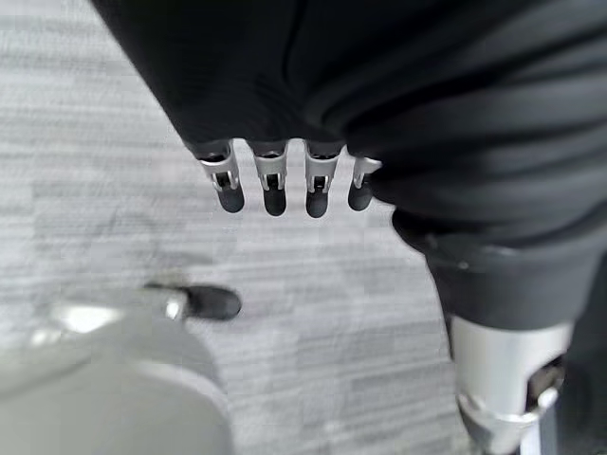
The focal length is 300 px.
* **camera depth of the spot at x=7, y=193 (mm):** 468
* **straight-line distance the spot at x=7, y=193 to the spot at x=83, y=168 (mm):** 117
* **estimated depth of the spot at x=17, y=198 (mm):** 473
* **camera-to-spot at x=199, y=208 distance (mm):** 559
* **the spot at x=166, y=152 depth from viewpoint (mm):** 543
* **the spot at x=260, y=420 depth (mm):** 587
